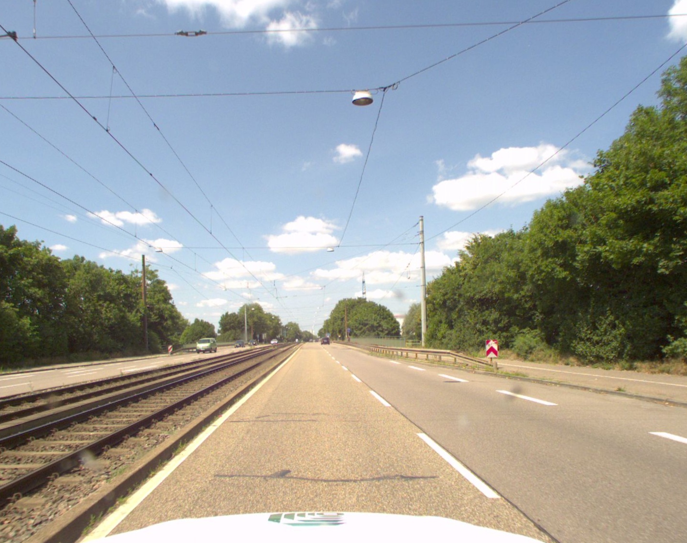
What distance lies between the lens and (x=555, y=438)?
6.78 meters

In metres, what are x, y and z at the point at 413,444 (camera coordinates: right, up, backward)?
(0.97, -2.41, -6.42)

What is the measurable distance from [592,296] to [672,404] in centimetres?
1095

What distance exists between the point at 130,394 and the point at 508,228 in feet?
96.6

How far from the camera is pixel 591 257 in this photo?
18.6 meters

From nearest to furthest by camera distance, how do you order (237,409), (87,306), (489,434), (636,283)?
1. (489,434)
2. (237,409)
3. (636,283)
4. (87,306)

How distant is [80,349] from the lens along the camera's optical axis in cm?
4271

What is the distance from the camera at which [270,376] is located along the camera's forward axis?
1793cm

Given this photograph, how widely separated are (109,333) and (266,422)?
45.8 m

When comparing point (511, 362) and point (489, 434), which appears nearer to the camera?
point (489, 434)

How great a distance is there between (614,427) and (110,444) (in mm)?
7795

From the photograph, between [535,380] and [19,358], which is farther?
[19,358]

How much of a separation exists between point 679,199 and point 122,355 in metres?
47.3

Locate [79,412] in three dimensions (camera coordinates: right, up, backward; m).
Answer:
(-5.67, -2.95, -9.17)

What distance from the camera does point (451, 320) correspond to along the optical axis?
35341mm

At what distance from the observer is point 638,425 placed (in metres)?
7.96

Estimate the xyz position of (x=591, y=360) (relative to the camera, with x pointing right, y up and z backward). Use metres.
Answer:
(9.88, -3.66, -19.53)

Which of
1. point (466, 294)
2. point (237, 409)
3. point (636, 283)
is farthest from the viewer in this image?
point (466, 294)

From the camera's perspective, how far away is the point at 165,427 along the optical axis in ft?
23.9

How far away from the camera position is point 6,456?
219 inches

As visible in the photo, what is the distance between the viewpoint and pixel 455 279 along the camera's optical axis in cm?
3255

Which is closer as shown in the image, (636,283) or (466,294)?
(636,283)

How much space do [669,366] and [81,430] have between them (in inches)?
674
